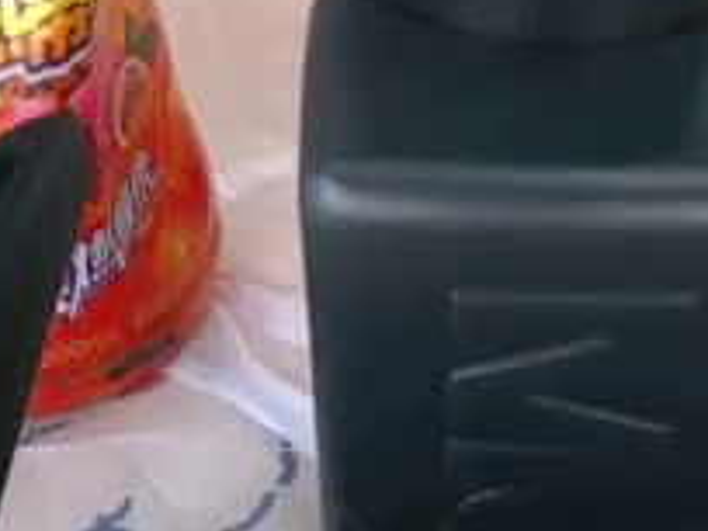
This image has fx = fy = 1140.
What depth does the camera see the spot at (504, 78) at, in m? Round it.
About 0.08 m.
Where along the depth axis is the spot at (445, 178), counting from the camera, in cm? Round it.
It's roughly 8 cm from the lens.
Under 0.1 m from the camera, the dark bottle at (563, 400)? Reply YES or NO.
YES.
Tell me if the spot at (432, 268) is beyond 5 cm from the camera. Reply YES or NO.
YES.
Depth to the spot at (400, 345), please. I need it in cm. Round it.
Roughly 8 cm.
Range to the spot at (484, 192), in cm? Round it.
Approximately 8 cm.
